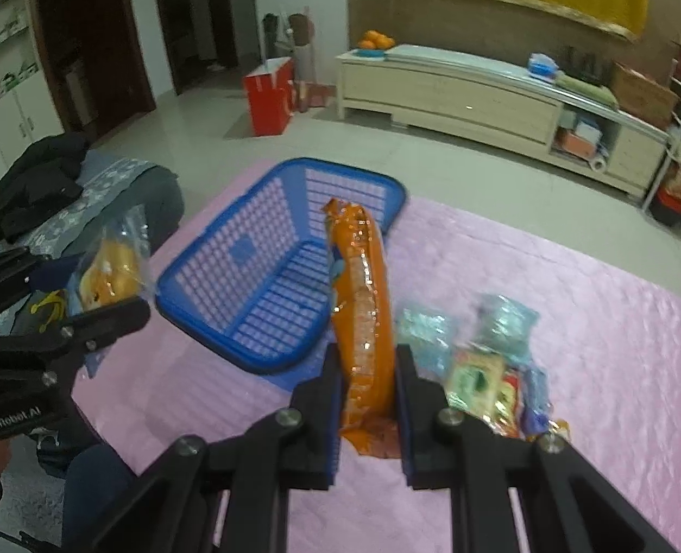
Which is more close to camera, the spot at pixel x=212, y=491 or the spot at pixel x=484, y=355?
Going with the spot at pixel x=212, y=491.

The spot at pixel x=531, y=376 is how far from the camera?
29.8 cm from the camera.

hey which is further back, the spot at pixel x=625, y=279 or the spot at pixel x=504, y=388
The spot at pixel x=625, y=279 is deeper.

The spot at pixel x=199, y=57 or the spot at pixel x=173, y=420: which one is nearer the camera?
I'd say the spot at pixel x=173, y=420.

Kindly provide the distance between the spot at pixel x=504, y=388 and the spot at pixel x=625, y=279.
Straight line: 31.9 cm.

